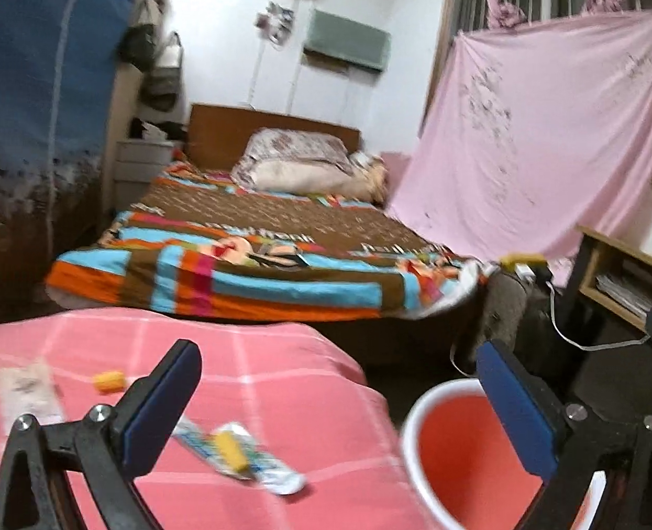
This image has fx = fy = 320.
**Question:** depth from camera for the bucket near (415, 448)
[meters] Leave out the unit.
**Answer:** 0.264

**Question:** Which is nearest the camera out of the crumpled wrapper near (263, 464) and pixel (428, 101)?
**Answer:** crumpled wrapper near (263, 464)

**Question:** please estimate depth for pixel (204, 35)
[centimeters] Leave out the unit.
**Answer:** 197.8

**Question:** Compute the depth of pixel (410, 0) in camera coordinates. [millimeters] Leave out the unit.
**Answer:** 1949

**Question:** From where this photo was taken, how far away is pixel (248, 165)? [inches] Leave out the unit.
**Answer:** 80.9

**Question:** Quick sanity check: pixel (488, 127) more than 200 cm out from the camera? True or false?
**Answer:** False

